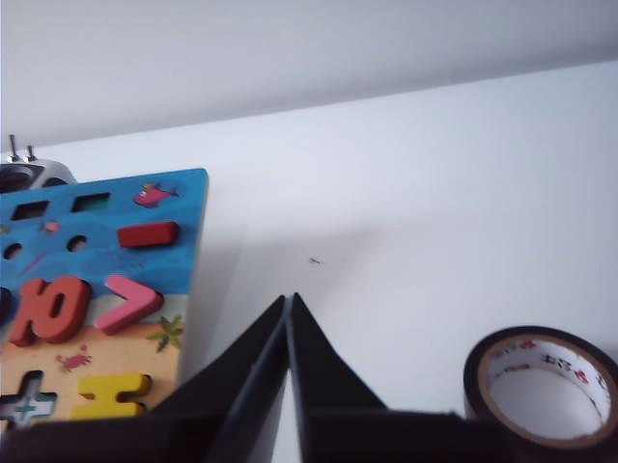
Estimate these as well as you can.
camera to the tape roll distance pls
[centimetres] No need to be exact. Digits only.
20

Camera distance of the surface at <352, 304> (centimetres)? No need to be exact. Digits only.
26

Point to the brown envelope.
Not in frame.

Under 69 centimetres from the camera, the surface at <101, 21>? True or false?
True.

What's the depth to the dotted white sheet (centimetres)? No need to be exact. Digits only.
Dotted white sheet not found.

